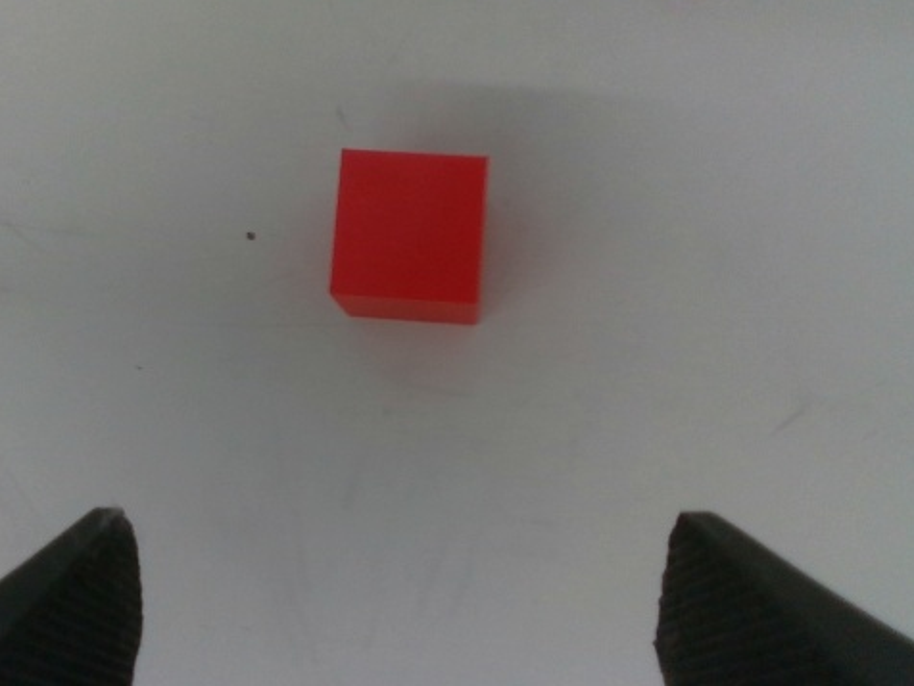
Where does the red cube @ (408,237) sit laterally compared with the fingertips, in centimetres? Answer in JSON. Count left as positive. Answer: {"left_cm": -1.1}
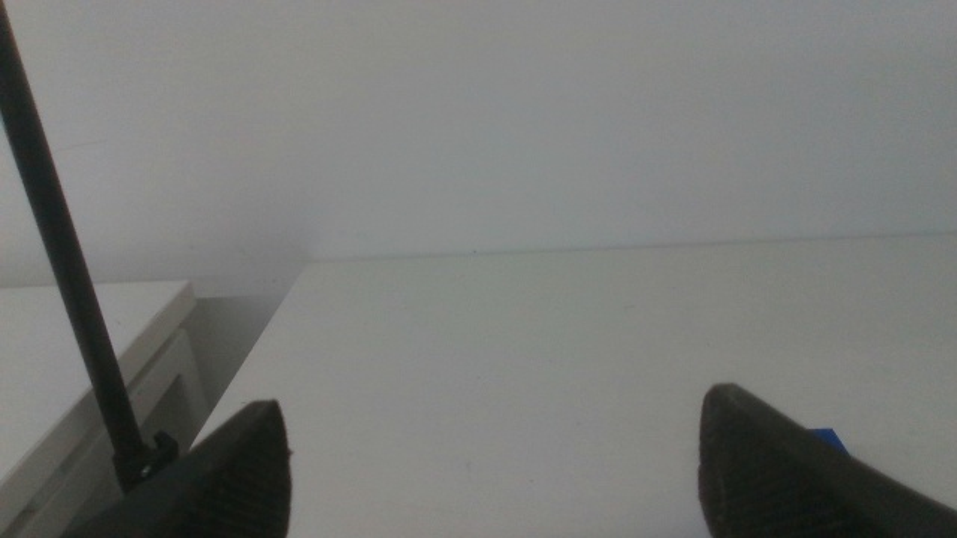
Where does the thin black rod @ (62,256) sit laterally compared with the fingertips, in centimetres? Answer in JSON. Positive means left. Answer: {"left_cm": 26.1}
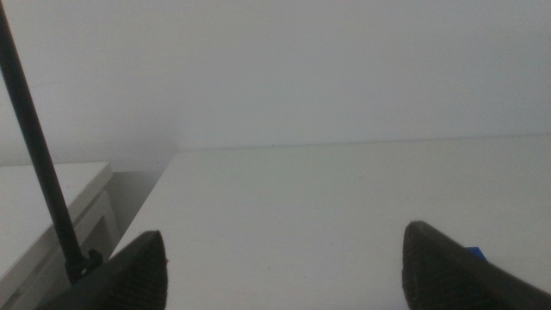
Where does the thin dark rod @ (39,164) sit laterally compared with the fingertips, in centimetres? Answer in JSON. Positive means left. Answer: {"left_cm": 26.2}
